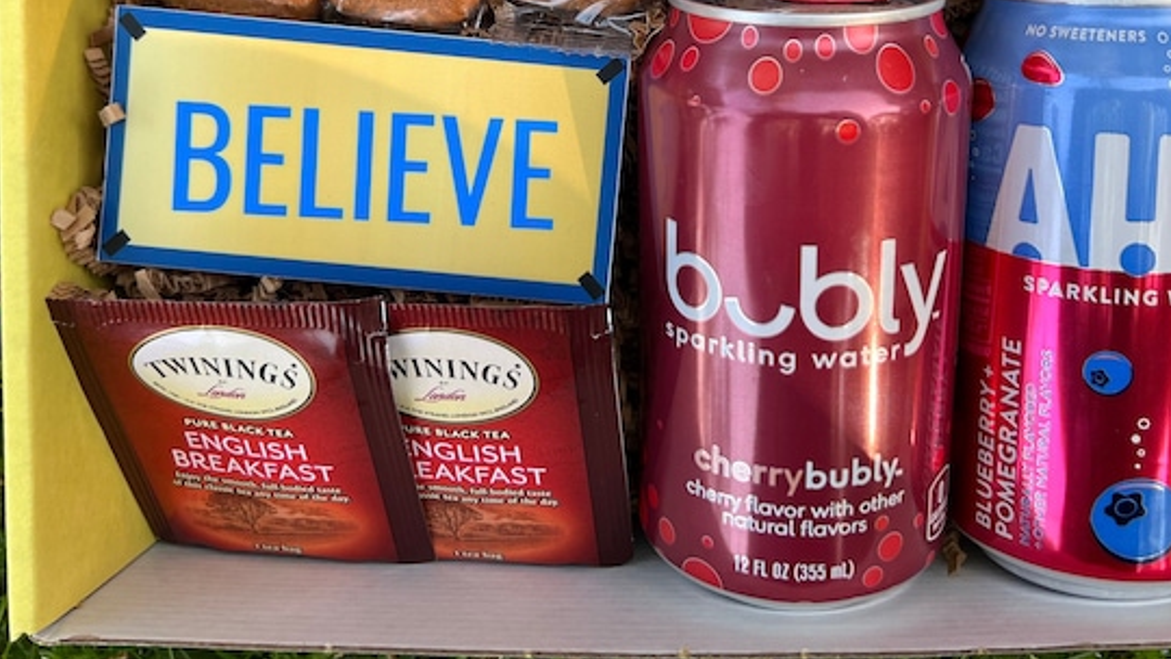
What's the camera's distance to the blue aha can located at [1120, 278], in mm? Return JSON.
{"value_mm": 387}
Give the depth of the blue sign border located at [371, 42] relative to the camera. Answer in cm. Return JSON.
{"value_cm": 40.1}
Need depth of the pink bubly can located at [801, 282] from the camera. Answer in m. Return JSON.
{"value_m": 0.375}
